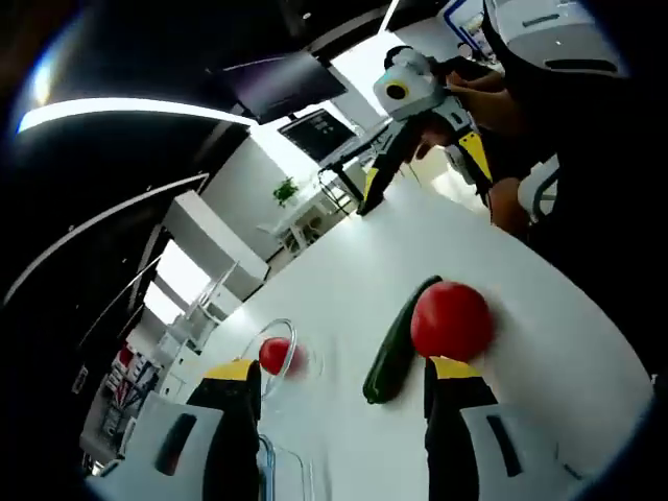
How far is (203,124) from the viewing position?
2589mm

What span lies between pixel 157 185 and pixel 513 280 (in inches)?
167.18

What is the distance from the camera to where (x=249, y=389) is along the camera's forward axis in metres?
0.074

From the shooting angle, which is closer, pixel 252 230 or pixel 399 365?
pixel 399 365

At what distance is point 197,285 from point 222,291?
7.906ft

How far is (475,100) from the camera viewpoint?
0.228 meters

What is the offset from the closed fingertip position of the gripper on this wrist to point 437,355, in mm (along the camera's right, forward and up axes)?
(80, 28, -31)

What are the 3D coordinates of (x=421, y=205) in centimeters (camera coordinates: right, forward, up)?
(17.1, 44.4, 10.4)

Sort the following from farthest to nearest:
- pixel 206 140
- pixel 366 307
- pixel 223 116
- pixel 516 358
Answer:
1. pixel 206 140
2. pixel 223 116
3. pixel 366 307
4. pixel 516 358

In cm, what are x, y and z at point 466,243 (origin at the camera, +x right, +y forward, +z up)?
(17.5, 27.4, 1.4)

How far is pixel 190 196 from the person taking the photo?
3.593 meters

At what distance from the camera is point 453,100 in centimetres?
19.0

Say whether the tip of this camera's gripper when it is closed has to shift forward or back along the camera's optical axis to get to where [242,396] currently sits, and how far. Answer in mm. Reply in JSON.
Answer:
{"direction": "back", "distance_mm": 58}

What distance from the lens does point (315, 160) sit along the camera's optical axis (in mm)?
774

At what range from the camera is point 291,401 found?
277mm

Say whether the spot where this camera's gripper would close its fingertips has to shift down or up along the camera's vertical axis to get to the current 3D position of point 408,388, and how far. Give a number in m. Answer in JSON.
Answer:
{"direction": "down", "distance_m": 0.086}

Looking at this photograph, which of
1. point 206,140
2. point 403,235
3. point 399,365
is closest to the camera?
point 399,365

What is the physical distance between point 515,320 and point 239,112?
4372 millimetres

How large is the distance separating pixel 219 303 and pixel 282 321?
9.138ft

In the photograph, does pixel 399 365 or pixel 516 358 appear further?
pixel 399 365

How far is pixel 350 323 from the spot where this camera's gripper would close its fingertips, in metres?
0.217

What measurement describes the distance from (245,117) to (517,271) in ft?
13.820

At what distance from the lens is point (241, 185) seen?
4.360m

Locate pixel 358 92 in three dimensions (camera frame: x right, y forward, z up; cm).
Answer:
(36.1, 370.6, 336.9)

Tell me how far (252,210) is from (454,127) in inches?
195.57

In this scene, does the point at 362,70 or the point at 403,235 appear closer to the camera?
the point at 403,235

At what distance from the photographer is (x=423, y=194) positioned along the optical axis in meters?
0.470
